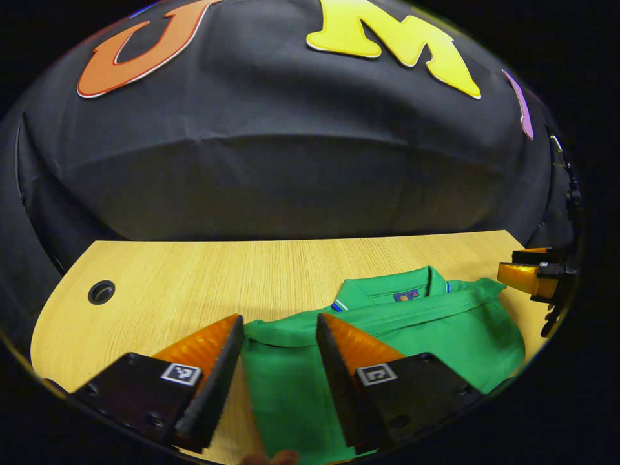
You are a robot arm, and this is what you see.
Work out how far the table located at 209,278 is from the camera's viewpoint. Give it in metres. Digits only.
0.240
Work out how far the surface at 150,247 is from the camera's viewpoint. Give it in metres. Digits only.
0.279
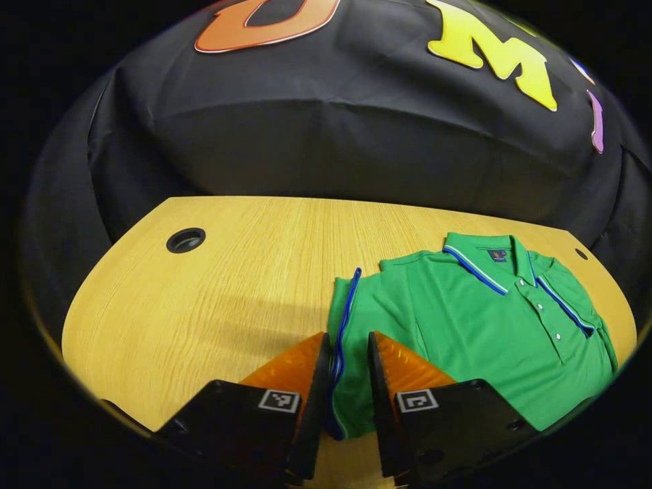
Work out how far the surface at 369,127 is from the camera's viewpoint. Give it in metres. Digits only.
0.293
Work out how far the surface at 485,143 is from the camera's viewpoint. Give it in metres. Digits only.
0.284
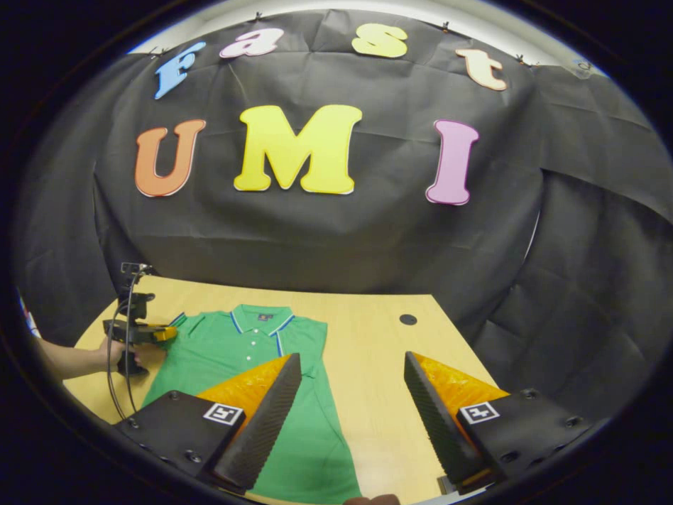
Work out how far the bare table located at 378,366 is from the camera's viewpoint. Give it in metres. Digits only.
0.452
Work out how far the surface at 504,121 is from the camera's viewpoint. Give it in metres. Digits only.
0.507
